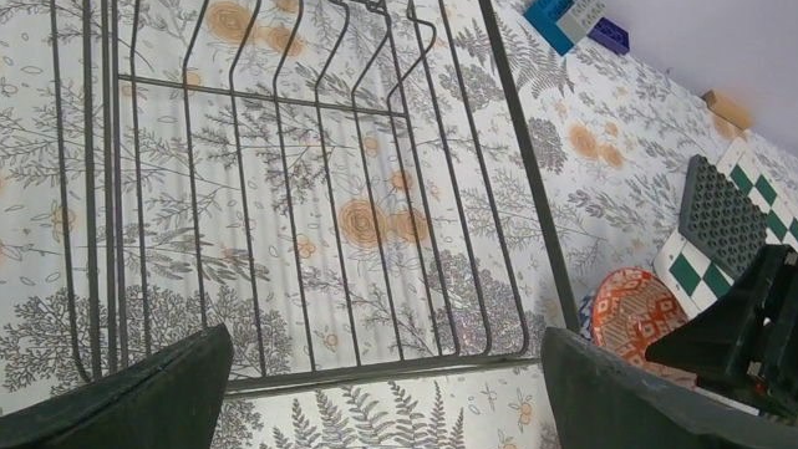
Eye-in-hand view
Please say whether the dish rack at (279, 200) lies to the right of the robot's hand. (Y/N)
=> N
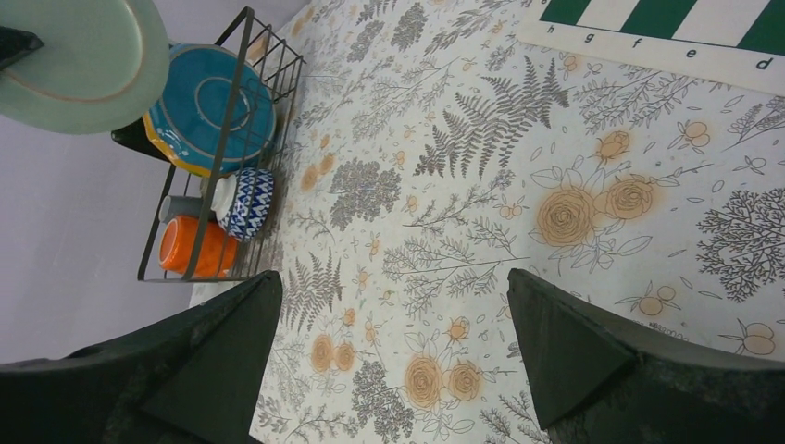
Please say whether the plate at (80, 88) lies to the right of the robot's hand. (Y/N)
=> N
